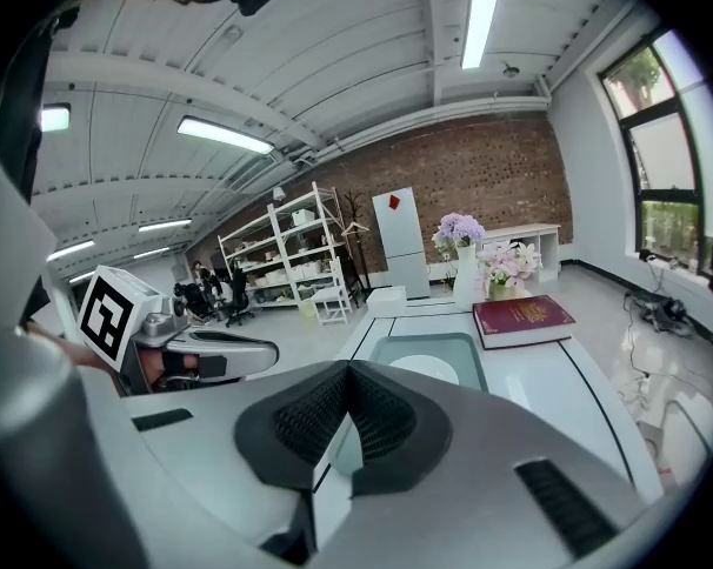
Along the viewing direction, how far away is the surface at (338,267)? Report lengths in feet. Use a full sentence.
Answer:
The depth of the surface at (338,267) is 8.1 ft.
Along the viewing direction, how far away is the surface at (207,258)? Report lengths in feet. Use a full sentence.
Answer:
The depth of the surface at (207,258) is 16.3 ft.
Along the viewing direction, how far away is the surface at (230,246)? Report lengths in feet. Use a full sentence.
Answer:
The depth of the surface at (230,246) is 13.0 ft.
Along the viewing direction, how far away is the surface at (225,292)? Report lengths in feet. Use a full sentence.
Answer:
The depth of the surface at (225,292) is 10.7 ft.
